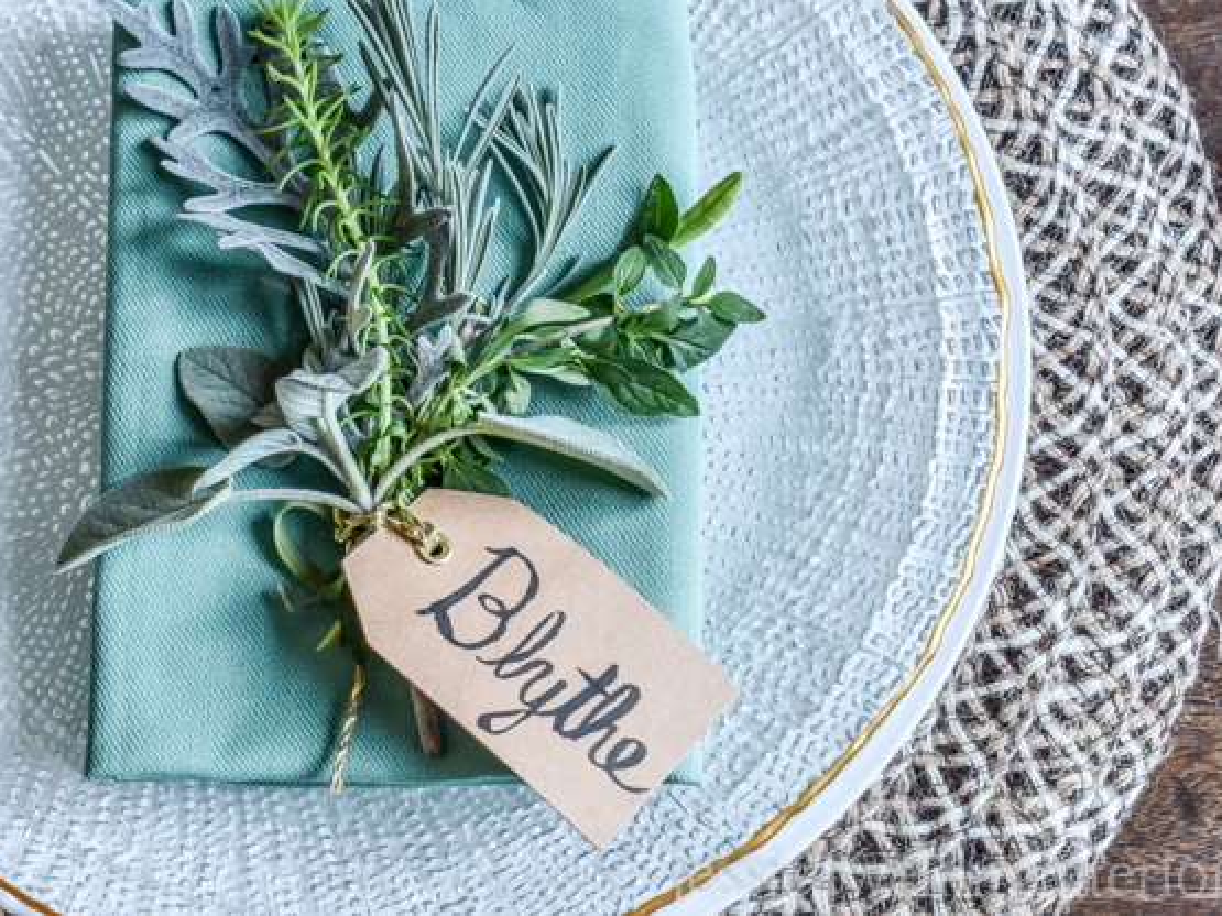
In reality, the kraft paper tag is 4.3 centimetres wide.
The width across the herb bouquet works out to 16.0 centimetres.
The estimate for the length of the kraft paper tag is 7.7 centimetres.
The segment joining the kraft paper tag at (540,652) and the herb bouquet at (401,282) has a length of 8.5 centimetres.
